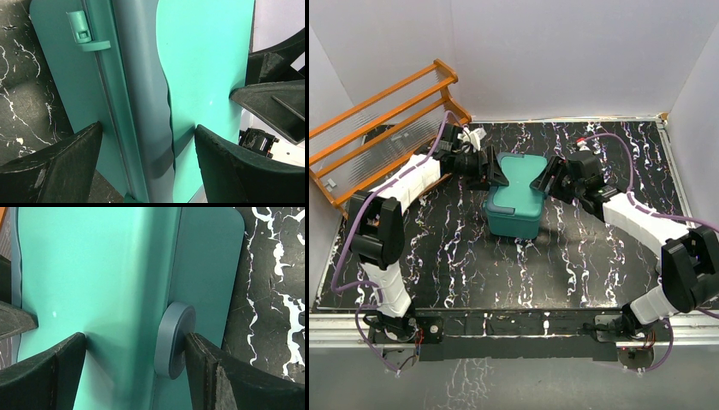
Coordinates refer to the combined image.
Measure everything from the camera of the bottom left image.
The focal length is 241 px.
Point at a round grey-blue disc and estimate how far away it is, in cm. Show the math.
Location: (172, 338)
Opposite edges: (164, 376), (182, 303)
Apparent span = √((182 − 164)² + (376 − 303)²) = 75 px
Real span ≈ 4.3 cm
Depth = focal length × real span / apparent span = 241 × 4.3 / 75 = 13.8 cm
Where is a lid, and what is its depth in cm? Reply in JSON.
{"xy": [105, 253], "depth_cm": 13.1}
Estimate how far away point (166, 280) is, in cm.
12.9
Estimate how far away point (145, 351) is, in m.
0.131
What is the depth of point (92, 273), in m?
0.139
